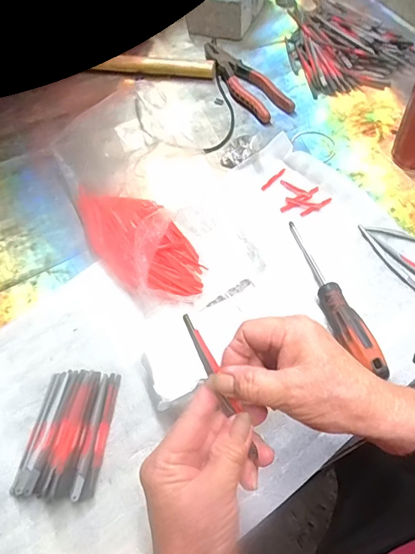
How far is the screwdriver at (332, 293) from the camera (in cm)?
42.9
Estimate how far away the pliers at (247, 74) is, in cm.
63.7
